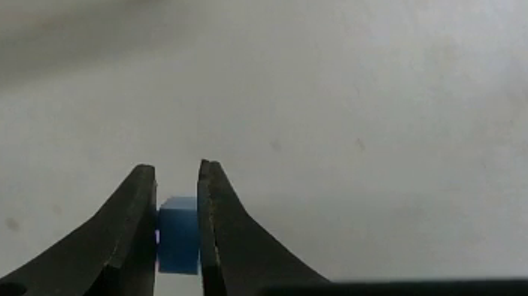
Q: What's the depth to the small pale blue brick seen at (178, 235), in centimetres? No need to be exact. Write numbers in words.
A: thirteen centimetres
